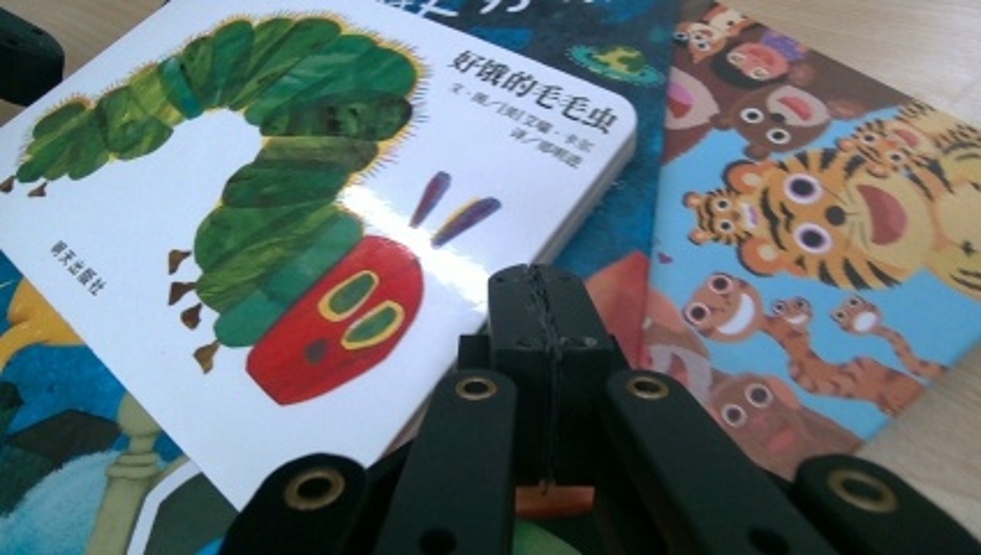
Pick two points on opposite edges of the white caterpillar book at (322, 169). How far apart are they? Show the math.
Real size ≈ 13.0 cm
Opposite edges: (110, 367), (466, 37)
Size in pixels = √((466 - 110)² + (367 - 37)²) = 485 px
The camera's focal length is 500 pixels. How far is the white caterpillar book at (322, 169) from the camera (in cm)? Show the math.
Distance = focal length · real size / size in pixels = 500 · 13.0 / 485 = 13.4 cm
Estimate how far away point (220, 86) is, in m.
0.159
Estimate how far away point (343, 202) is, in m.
0.114
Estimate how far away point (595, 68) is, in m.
0.152
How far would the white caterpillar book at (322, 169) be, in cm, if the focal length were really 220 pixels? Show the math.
Distance = focal length · real size / size in pixels = 220 · 13.0 / 485 = 5.9 cm
